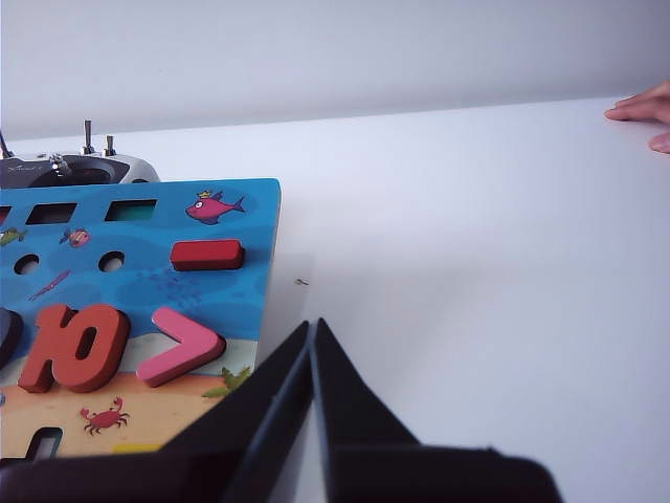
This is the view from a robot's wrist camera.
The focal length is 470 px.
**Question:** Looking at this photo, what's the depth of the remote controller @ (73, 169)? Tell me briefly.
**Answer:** About 30.7cm.

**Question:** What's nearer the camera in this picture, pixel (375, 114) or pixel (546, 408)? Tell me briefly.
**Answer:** Pretty sure it's pixel (546, 408).

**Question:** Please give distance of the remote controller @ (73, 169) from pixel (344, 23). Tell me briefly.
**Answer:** Looks like 29.3cm.

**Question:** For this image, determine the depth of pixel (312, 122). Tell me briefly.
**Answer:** I'd say 49.6cm.

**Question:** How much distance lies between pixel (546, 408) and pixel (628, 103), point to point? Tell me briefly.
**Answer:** They're about 34.2cm apart.

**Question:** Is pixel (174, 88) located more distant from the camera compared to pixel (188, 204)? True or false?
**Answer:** True

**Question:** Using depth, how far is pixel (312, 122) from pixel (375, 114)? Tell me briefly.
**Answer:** My estimate is 7.4cm.

